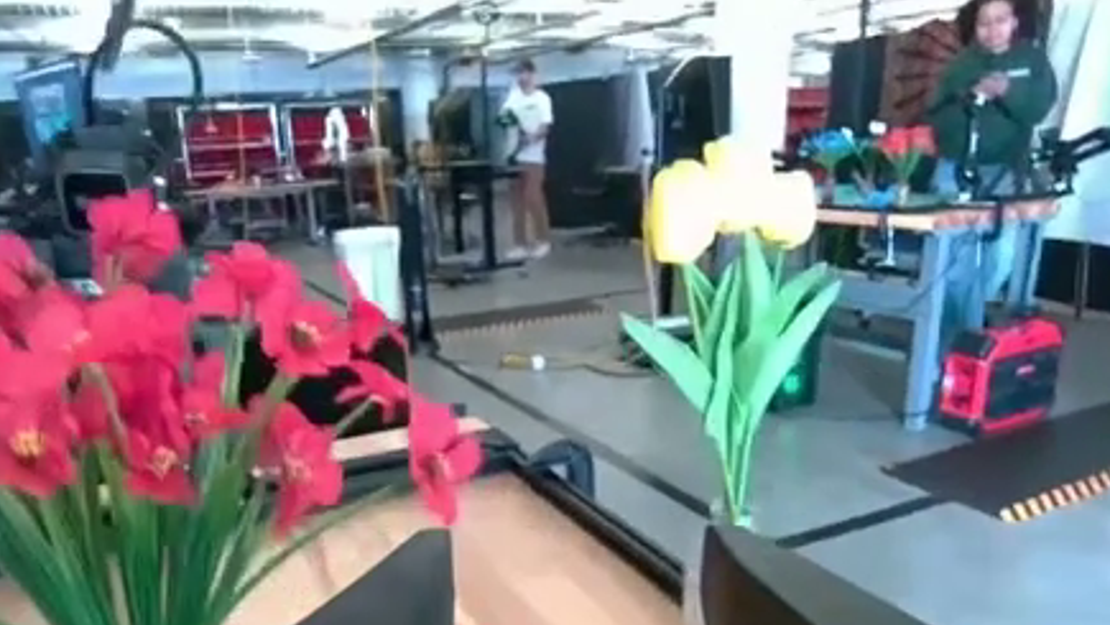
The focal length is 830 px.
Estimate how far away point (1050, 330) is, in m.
3.242
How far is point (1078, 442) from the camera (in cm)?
314.5
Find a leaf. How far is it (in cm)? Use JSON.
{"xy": [669, 353], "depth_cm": 41.3}
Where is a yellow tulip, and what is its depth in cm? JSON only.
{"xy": [680, 230], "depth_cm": 38.8}
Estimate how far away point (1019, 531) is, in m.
2.502
